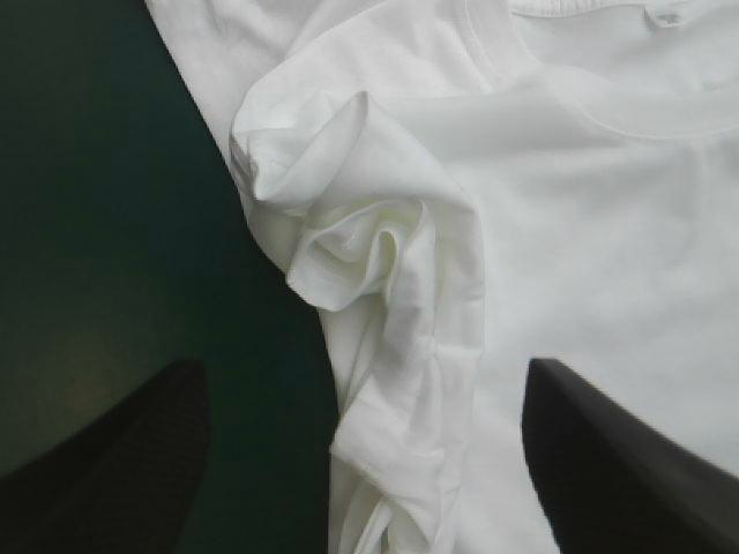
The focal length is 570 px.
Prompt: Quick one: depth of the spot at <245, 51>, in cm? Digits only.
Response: 26.9

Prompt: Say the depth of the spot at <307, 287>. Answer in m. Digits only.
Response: 0.234

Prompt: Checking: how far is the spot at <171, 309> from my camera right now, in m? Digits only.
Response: 0.254

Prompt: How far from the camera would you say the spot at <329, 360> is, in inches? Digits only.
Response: 10.1

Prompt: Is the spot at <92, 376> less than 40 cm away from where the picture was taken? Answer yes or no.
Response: yes

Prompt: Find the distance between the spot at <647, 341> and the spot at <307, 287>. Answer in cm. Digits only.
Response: 15.8

